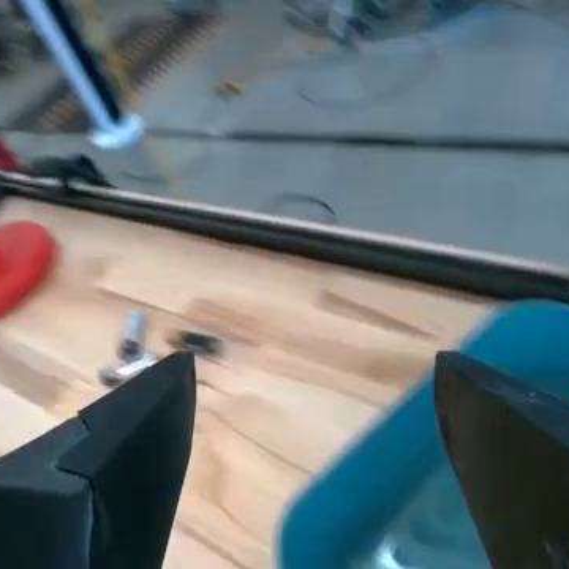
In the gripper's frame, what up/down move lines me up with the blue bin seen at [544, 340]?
down by 0.071 meters

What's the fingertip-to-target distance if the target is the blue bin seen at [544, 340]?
0.229 meters

